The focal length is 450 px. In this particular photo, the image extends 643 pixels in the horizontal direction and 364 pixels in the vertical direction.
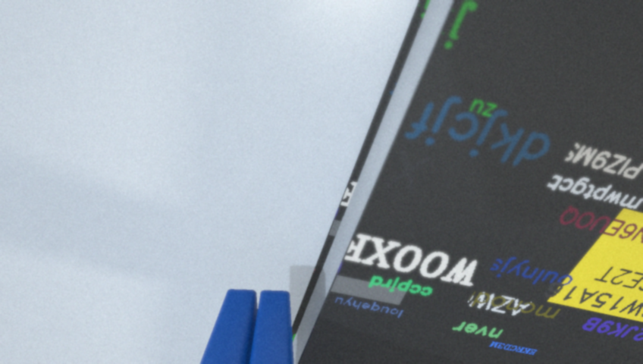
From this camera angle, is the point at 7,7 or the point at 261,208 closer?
the point at 7,7

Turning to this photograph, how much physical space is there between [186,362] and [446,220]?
0.278 feet

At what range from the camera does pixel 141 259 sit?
9.9cm

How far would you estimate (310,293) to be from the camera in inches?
4.10

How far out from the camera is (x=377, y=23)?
7.2cm

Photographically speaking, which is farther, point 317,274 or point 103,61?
point 317,274

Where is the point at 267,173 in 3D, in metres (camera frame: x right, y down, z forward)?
(-0.011, -0.002, 0.087)

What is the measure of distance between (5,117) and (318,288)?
0.226ft

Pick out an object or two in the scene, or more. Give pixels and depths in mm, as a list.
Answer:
- book (493, 196): 70 mm

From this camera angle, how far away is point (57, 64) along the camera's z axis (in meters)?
0.07

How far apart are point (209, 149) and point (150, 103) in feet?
0.04

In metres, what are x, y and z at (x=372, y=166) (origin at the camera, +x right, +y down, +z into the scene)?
(0.009, -0.003, 0.079)

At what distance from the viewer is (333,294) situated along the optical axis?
0.08 metres

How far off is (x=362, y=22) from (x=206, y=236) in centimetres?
5.4

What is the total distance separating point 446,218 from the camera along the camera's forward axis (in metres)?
0.07

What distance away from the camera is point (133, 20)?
7.1 cm

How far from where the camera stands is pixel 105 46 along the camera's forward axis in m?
0.07
